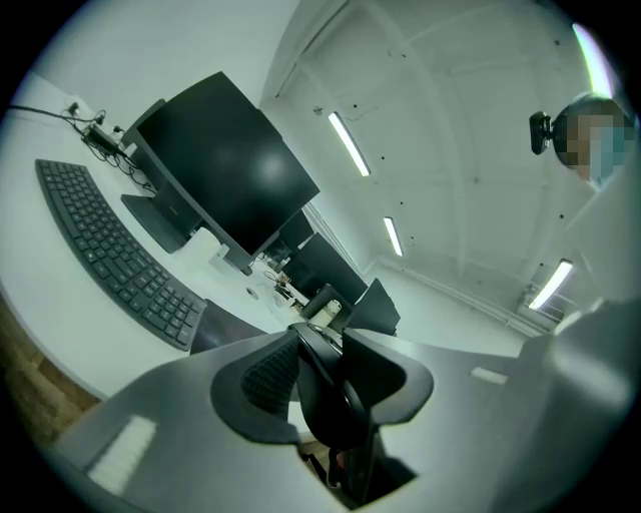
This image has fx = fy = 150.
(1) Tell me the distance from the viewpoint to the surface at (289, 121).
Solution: 2615 millimeters
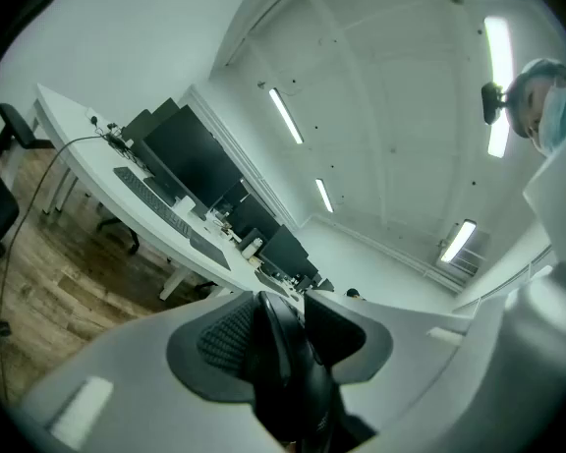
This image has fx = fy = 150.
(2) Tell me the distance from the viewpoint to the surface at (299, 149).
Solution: 3640 millimeters
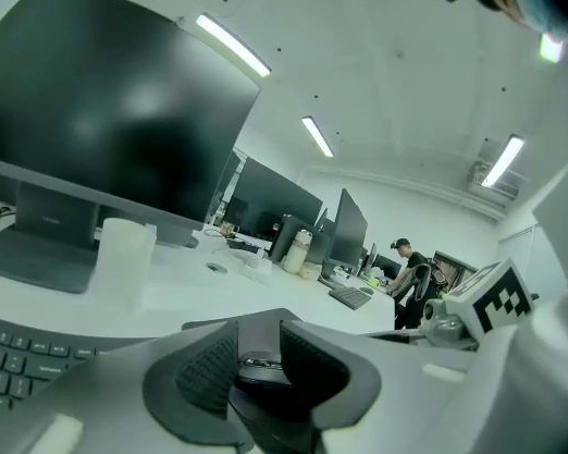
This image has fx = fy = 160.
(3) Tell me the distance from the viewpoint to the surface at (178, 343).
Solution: 59 millimeters
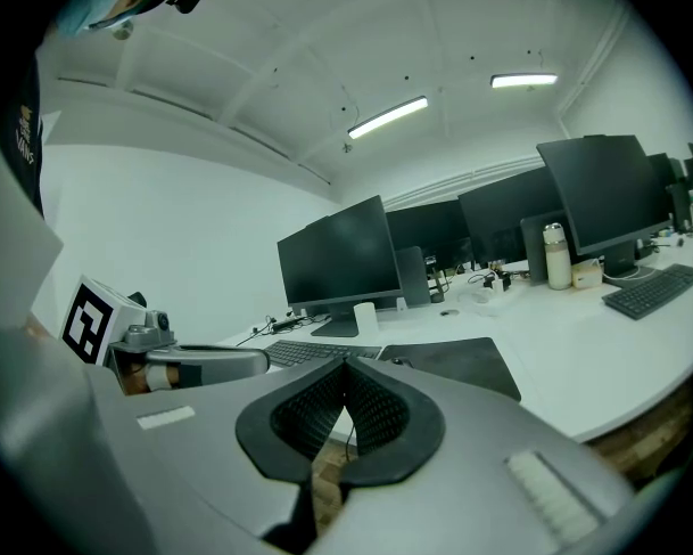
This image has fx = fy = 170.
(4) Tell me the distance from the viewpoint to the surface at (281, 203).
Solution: 2399 millimeters
